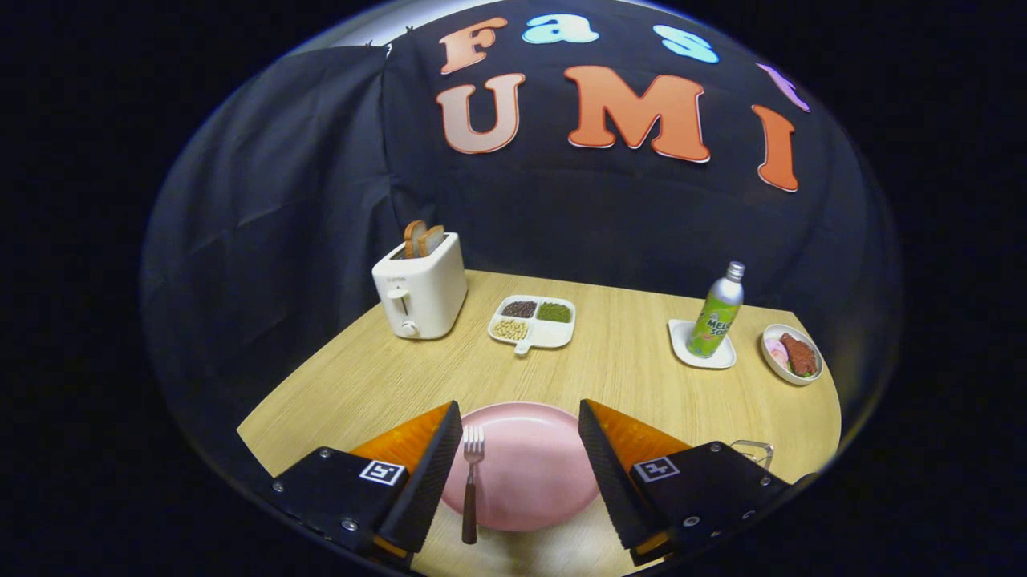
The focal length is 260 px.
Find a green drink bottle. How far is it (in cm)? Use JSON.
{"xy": [716, 314], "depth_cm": 33.1}
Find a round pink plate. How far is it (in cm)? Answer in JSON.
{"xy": [533, 473], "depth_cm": 23.5}
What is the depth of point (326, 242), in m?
0.653
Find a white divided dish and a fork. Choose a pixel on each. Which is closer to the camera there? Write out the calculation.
White divided dish: pixel (533, 320), depth ≈ 50.9 cm
Fork: pixel (471, 481), depth ≈ 22.3 cm
Compare the depths: 22.3 < 50.9
Closer: fork
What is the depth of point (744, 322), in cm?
44.8
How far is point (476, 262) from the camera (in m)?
0.882
